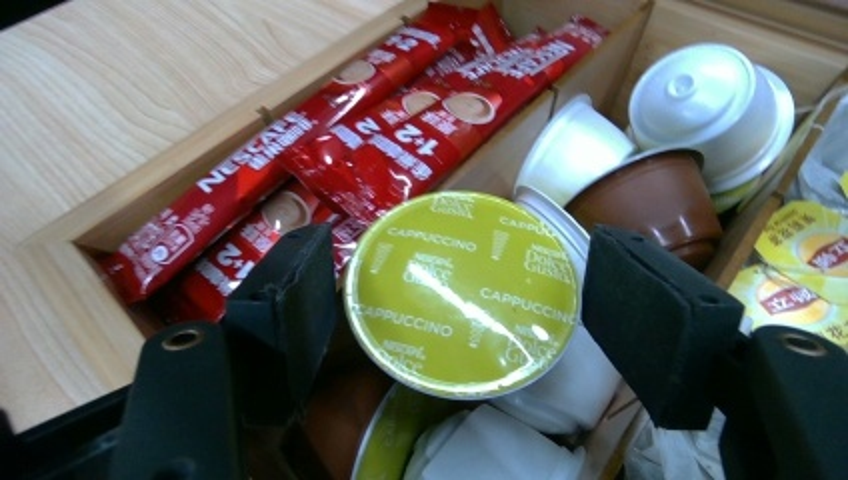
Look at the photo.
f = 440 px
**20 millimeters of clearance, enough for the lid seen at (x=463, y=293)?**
No.

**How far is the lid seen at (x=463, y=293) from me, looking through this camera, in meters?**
0.084

